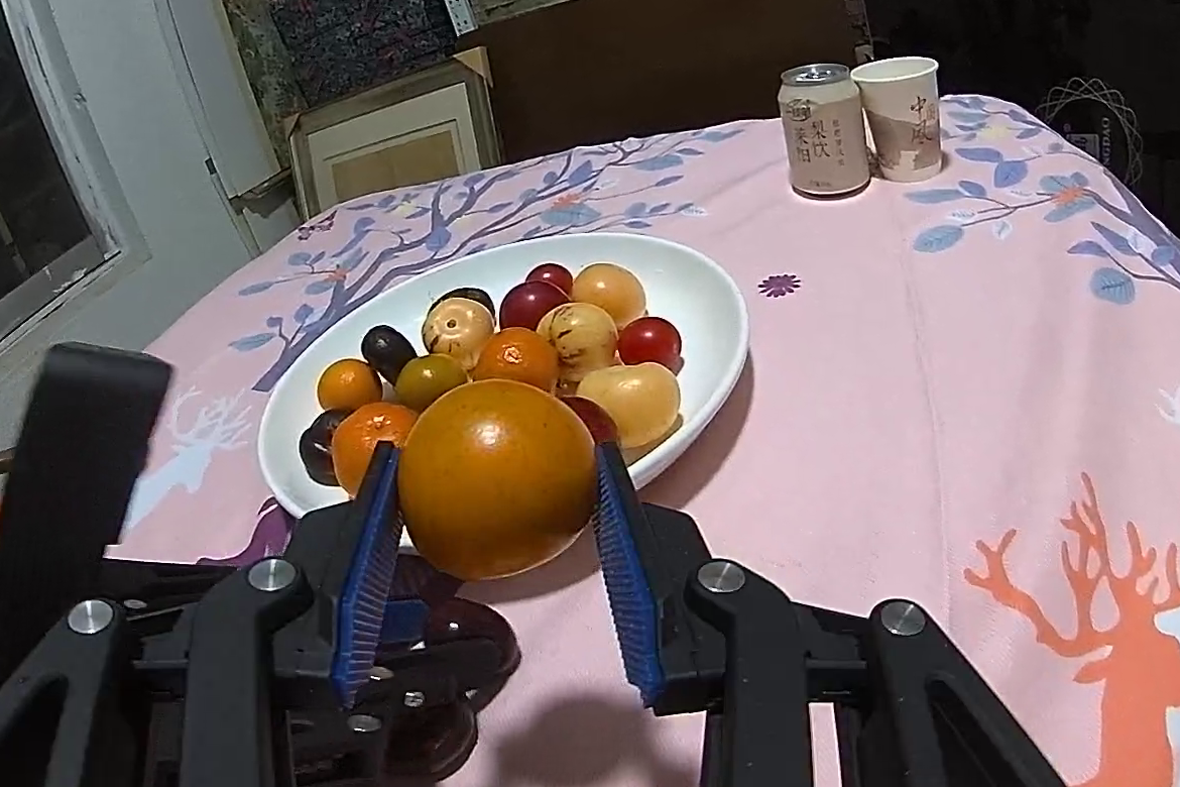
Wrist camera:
Operator: Taking image rows numbered from the bottom, is the row of the paper cup minus the row of the orange at (497, 463) positive or negative? Format: JSON
Robot: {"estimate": "positive"}
Operator: Would rotating the camera to the right push the paper cup further from the centre of view? Format: JSON
Robot: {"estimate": "no"}
Operator: If you slide a sheet of paper up over the printed photo from its bottom edge, which of the paper cup or the orange at (497, 463) gets hidden first? Format: JSON
Robot: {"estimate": "the orange"}
Operator: In the picture, is moving to the paper cup from the centre a move away from or towards the right edge? Format: JSON
Robot: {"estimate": "towards"}
Operator: Suppose the paper cup were placed in the orange at (497, 463)'s spot. Would it appear larger in the camera image than it does now? Format: JSON
Robot: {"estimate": "yes"}
